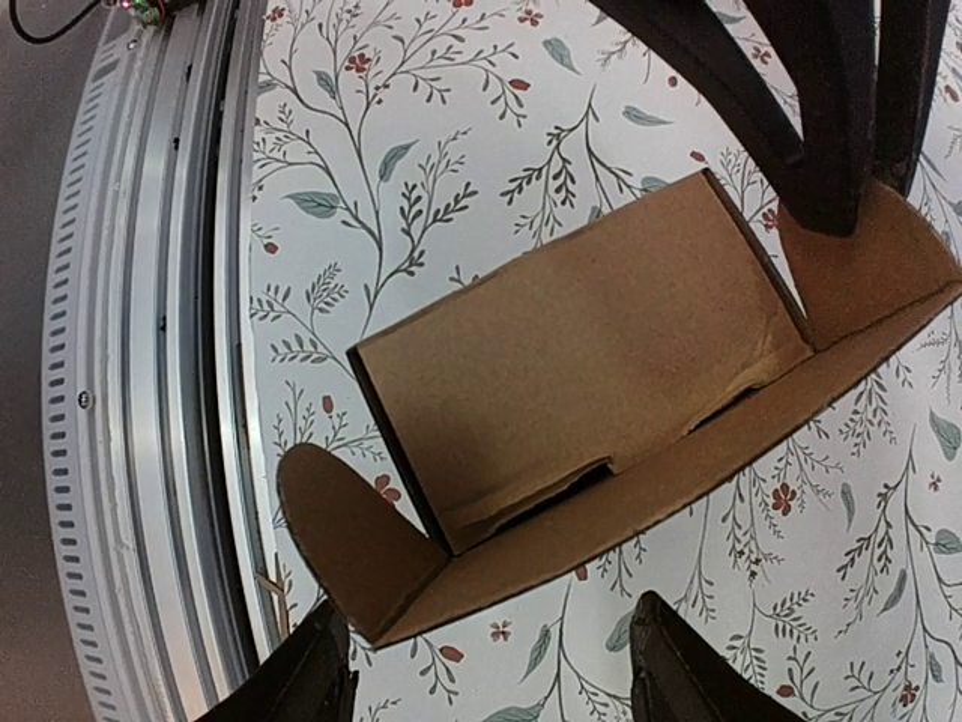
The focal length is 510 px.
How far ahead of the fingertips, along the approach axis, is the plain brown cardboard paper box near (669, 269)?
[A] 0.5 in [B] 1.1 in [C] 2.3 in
C

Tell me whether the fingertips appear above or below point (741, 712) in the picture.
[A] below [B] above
B

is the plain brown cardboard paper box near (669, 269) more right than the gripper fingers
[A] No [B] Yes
B

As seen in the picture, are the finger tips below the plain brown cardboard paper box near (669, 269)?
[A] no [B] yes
B

